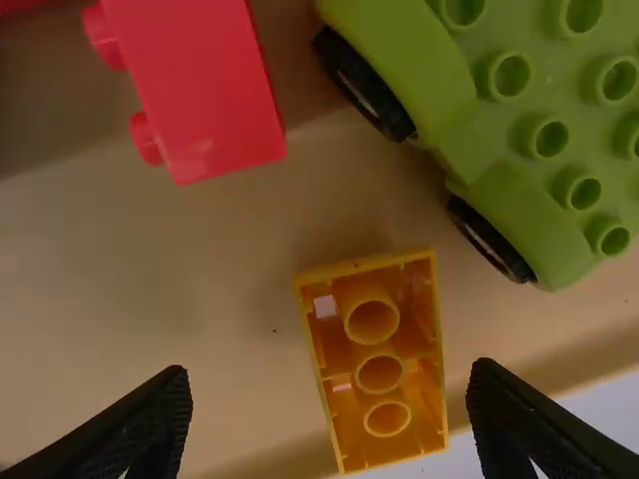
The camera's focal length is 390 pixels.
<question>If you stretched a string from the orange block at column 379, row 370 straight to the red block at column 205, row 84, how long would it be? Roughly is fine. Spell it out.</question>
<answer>eighty millimetres</answer>
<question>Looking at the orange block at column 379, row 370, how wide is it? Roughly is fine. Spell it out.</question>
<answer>thirty-two millimetres</answer>
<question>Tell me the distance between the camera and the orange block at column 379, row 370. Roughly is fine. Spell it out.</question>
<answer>one hundred three millimetres</answer>
